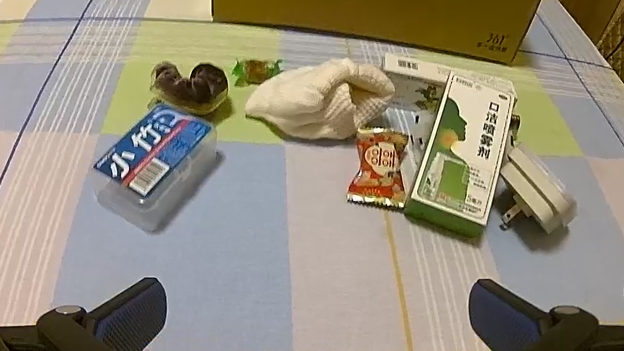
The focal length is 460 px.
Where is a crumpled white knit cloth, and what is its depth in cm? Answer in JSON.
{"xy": [325, 100], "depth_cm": 33.8}
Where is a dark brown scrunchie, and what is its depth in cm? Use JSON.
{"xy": [191, 85], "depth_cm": 33.2}
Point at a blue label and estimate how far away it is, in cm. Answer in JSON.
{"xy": [157, 168], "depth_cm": 28.2}
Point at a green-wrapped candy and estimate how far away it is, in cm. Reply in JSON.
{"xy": [257, 70], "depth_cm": 39.3}
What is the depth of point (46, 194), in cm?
28.9
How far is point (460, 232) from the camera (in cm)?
31.8
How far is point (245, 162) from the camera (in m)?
0.340
